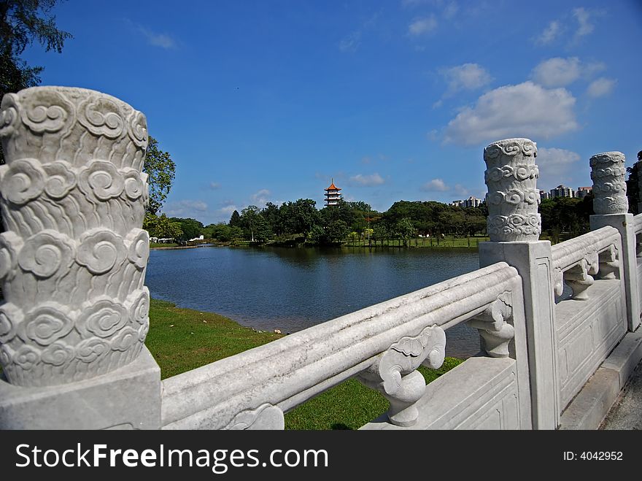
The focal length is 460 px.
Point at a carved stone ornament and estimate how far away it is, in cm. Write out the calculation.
Pixel: (512, 190)
Opposite edges: (509, 139), (514, 240)
Apparent size = sqrt((514 - 509)**2 + (240 - 139)**2) = 101 px
Physical size ~ 42.0 cm
Distance from the camera = focal length * physical size / apparent size = 460 * 42.0 / 101 = 191.3 cm
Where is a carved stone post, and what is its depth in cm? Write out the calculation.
Pixel: (525, 259)
Opposite edges: (503, 141), (551, 428)
Apparent size = sqrt((551 - 503)**2 + (428 - 141)**2) = 291 px
Physical size ~ 120.0 cm
Distance from the camera = focal length * physical size / apparent size = 460 * 120.0 / 291 = 189.7 cm
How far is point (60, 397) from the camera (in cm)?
99.7
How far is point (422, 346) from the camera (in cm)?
146.3
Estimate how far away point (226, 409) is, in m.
1.130
